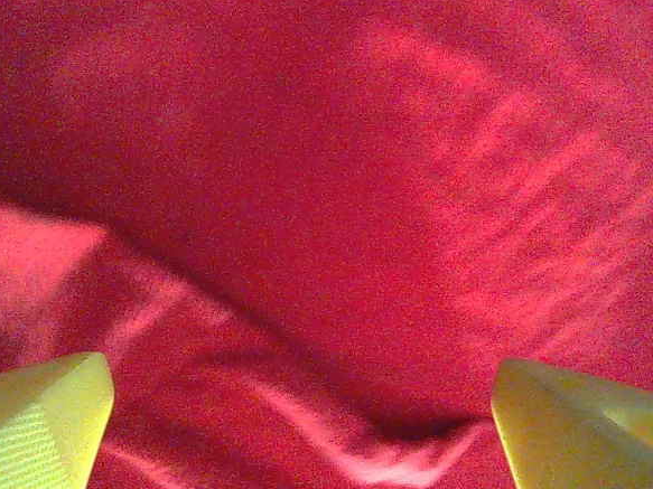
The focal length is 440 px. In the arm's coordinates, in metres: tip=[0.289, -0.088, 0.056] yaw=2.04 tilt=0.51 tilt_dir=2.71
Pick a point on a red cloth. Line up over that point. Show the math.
Red cloth: at (385, 152)
Where the gripper would land: (242, 310)
Gap right in the picture ≈ 0.049 m
Gap up in the picture ≈ 0.047 m
Picture right, in the arm's axes = (cos(yaw), sin(yaw)) = (cos(2.04), sin(2.04)) = (-0.452, 0.892)
Picture up, in the arm's axes = (-sin(yaw), cos(yaw)) = (-0.892, -0.452)
Move = gap right · picture right + gap up · picture up = 0.049 · (-0.452, 0.892) + 0.047 · (-0.892, -0.452) = (-0.064, 0.022) m
Target = tip + move = (0.289, -0.088) + (-0.064, 0.022) = (0.225, -0.066) m
Length of the move = √((-0.064)² + 0.022²) = 0.068 m
Lined up to begin with (within 0.02 m)? 0.068 ≥ 0.02, so no
